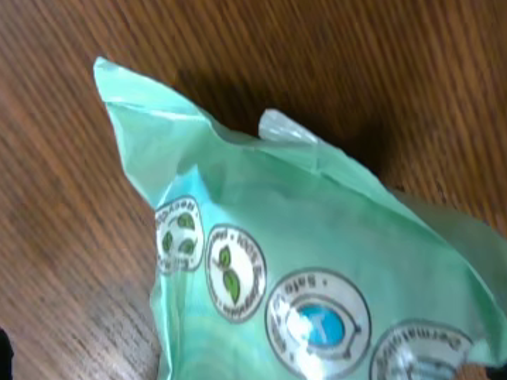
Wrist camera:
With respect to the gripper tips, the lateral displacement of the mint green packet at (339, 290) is 11 millimeters to the right.
